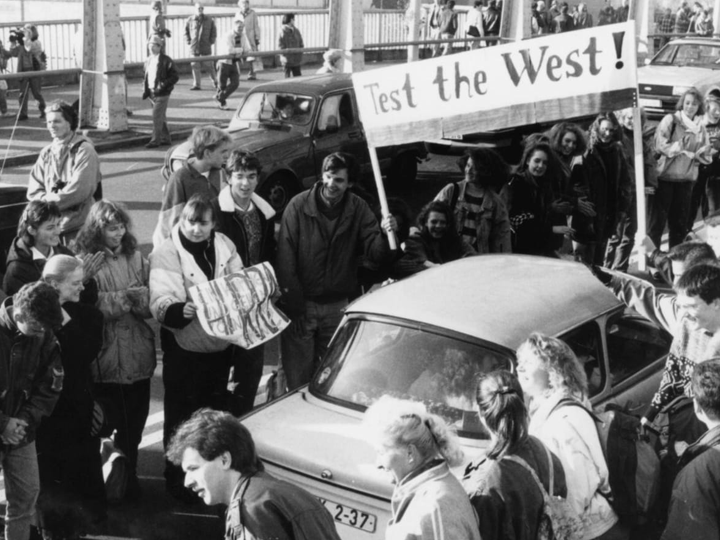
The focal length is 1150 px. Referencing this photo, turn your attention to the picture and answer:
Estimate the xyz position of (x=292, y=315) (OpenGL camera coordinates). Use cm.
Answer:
(-44, -30, -754)

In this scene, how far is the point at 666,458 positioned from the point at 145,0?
42.3m

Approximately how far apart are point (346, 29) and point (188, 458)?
21.0 m

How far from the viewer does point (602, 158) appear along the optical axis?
35.1ft

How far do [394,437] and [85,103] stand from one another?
1636 cm

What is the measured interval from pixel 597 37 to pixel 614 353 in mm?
2699

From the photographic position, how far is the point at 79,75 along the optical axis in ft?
71.5

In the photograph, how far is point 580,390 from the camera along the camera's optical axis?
4.66 meters

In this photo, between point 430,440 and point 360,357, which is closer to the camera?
point 430,440

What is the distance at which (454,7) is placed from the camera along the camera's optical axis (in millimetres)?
38280

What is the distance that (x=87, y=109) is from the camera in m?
19.2

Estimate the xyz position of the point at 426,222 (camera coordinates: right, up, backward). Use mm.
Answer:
(475, 335, -8236)

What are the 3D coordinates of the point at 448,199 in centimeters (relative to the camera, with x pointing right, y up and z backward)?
(67, 53, -872)

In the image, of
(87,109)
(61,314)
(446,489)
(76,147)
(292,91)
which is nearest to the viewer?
(446,489)

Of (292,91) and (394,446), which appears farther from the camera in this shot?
(292,91)

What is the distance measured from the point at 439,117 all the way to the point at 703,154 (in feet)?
15.2

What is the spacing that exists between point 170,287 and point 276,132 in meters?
7.05

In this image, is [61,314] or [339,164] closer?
[61,314]

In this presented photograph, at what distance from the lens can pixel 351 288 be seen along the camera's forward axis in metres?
7.53

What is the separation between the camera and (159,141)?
19196mm

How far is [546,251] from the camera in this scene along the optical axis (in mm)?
9789

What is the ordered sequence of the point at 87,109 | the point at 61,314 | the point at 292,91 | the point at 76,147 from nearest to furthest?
the point at 61,314, the point at 76,147, the point at 292,91, the point at 87,109

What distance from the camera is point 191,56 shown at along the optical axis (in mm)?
29418
